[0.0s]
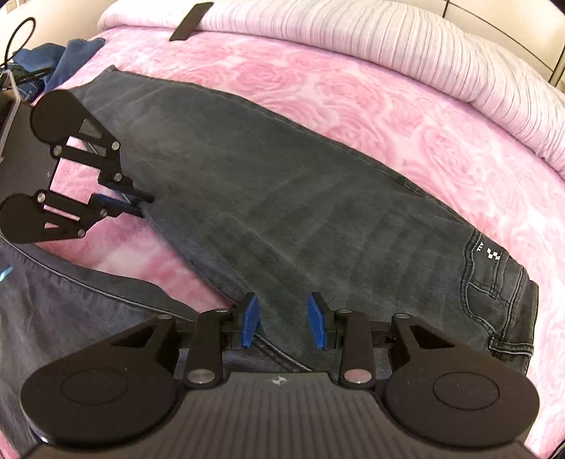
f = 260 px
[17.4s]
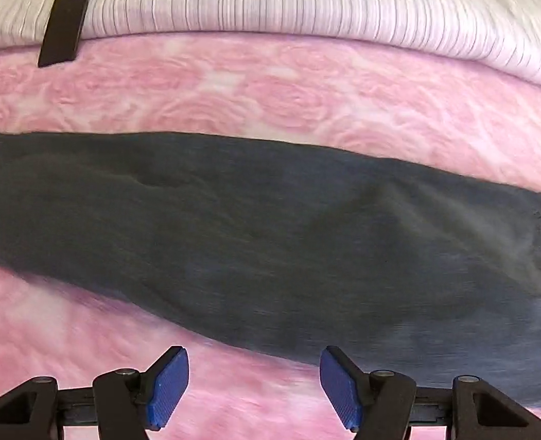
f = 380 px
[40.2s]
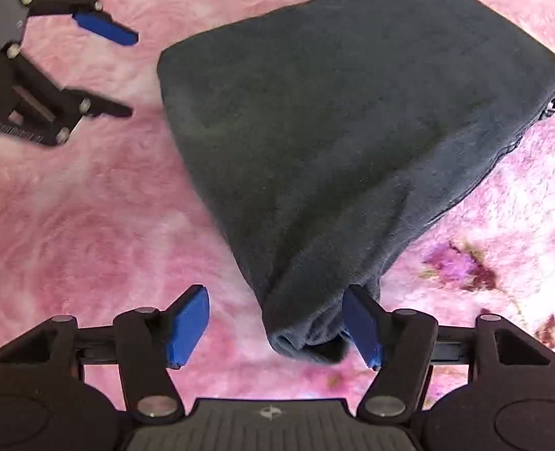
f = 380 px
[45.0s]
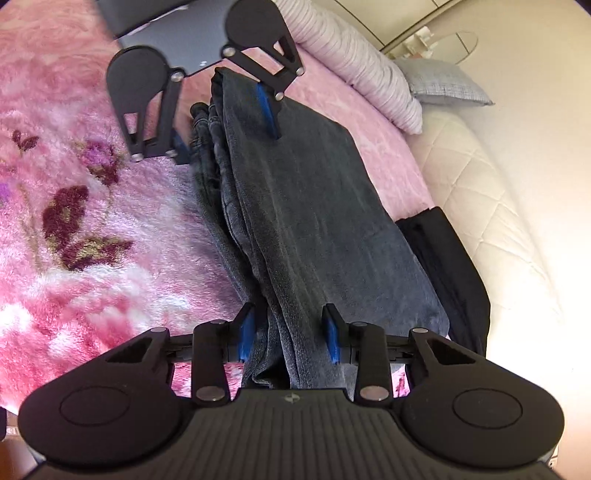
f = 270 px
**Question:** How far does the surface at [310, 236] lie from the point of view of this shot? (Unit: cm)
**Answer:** 20.1

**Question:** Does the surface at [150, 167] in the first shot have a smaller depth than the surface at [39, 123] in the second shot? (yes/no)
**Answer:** yes

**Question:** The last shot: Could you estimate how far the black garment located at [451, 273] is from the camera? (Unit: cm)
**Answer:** 47.2

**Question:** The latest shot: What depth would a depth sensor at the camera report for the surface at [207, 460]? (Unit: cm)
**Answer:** 3.8

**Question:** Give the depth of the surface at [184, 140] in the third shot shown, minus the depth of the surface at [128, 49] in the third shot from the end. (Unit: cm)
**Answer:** -30.5

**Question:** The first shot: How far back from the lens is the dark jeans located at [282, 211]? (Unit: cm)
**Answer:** 24.7

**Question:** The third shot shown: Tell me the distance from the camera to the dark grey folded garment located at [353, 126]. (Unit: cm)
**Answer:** 24.2

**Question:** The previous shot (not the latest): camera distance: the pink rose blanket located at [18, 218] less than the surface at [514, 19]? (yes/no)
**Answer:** yes

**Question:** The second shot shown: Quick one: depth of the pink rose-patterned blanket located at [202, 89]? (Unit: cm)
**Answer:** 48.2

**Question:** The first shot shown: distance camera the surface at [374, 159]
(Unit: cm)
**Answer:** 29.5

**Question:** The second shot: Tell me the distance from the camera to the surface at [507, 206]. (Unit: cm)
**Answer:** 37.2

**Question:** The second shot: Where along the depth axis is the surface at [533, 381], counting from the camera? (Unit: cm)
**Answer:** 24.0

